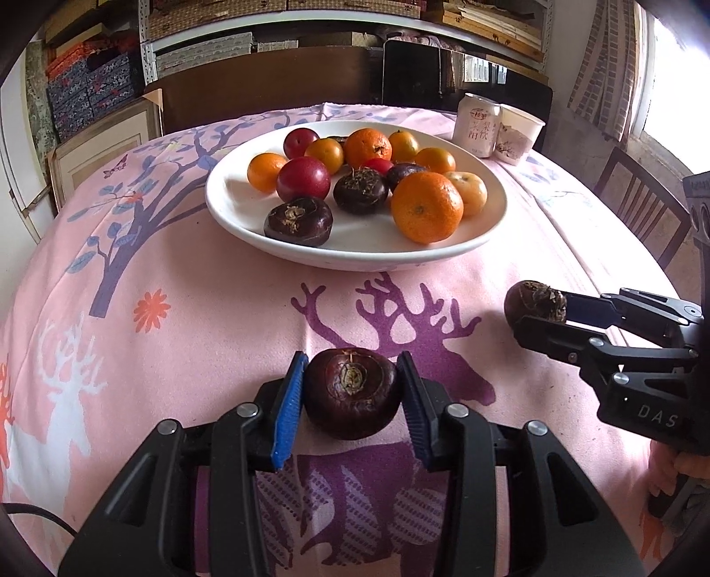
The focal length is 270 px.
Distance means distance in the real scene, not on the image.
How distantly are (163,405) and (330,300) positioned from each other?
4.43 inches

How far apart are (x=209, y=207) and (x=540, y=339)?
21.0cm

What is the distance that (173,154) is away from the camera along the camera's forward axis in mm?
306

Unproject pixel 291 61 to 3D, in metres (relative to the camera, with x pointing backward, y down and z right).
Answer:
(-0.724, -0.850, -0.221)

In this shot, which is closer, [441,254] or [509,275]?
[441,254]

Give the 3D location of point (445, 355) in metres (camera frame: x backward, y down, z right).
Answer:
(-0.139, 0.034, 0.051)

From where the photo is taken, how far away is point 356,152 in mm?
222

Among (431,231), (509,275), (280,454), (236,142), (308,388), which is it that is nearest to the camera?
(280,454)

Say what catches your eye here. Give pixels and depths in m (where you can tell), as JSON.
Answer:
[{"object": "white plate", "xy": [240, 209], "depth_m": 0.195}, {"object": "dark brown water chestnut", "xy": [351, 393]}, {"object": "wooden chair", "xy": [639, 204]}]

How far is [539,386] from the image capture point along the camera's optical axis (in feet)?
0.412

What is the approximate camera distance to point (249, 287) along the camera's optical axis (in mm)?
160

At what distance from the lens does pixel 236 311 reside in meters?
0.148

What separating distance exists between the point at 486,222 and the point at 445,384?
0.115 metres

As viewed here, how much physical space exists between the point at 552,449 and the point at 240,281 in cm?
17.6

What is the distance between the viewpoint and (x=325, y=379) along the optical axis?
0.341 ft

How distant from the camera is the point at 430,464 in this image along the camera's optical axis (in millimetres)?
64

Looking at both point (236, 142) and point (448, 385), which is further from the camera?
point (236, 142)

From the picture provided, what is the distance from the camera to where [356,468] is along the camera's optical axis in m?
0.101
